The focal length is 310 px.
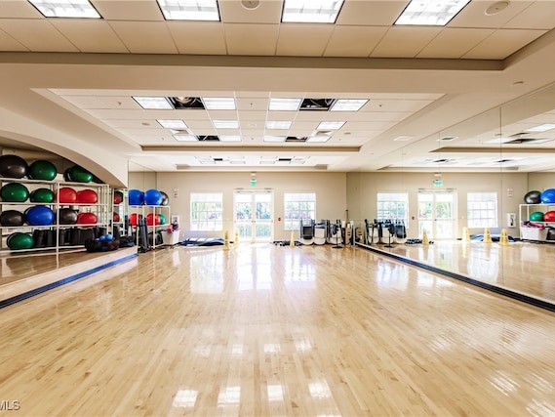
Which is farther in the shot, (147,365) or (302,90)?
(302,90)

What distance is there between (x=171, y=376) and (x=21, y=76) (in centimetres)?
392

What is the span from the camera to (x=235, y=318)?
369cm

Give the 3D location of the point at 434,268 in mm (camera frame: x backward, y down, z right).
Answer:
(-6794, 1274, 3352)

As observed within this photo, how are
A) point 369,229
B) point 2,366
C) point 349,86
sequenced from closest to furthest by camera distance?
point 2,366 < point 349,86 < point 369,229

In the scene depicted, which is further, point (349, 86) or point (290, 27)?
point (349, 86)

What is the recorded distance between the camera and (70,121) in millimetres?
5515

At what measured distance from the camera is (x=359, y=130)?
7000mm

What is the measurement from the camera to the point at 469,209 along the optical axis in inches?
307

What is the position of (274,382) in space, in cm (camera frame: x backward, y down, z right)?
(-231, 130, -2)

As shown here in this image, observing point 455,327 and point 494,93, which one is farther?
point 494,93

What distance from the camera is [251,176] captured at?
1284 centimetres

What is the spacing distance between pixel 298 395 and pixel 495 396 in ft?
4.46

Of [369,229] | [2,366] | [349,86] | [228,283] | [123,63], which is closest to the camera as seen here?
[2,366]

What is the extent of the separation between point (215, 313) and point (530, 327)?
358cm

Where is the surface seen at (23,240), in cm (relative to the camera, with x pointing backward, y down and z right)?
(-691, 74, -586)

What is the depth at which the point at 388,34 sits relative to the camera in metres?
3.30

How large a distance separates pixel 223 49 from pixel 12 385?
360cm

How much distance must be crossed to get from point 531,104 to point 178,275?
6.66m

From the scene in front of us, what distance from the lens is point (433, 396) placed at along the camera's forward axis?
217 centimetres

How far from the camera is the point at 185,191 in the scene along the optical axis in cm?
1267

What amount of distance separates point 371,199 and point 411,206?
219cm

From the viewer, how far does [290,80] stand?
12.9ft
